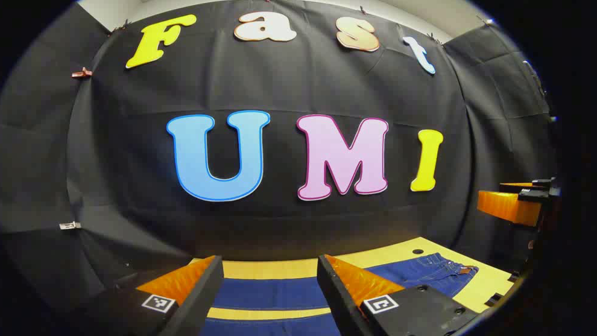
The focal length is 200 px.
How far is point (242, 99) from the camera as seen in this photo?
1.610ft

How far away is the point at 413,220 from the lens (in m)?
0.66

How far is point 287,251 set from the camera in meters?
0.58

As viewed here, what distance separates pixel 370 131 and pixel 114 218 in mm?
878

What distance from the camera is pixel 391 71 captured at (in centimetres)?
56.3

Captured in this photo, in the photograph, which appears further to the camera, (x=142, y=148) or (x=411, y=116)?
(x=411, y=116)

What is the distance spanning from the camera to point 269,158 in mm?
513

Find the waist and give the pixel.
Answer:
(444, 264)

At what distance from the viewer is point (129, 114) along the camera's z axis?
41.8cm

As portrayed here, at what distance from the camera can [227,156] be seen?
1.608 ft

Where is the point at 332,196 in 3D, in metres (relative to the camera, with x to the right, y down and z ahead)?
(0.100, 0.092, 0.547)

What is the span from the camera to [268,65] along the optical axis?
1.650 ft

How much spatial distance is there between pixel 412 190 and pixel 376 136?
26.3cm

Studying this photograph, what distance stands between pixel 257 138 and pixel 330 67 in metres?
0.35

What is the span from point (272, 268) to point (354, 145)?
20.96 inches

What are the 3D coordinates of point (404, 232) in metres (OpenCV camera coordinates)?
(0.445, 0.289, 0.664)
